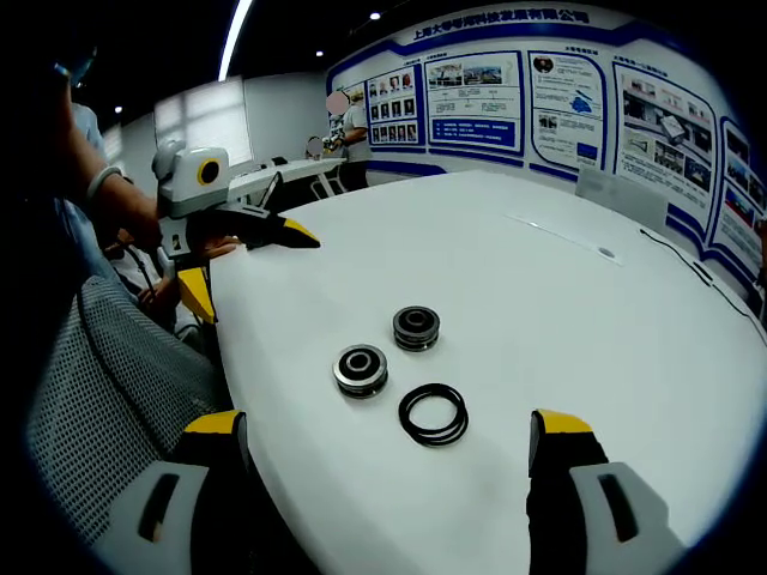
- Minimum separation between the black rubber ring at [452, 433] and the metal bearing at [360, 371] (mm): 18 millimeters
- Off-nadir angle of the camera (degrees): 56 deg
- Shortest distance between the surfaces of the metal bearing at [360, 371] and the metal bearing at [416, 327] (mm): 26 millimeters
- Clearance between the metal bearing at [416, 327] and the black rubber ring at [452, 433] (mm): 39 millimeters
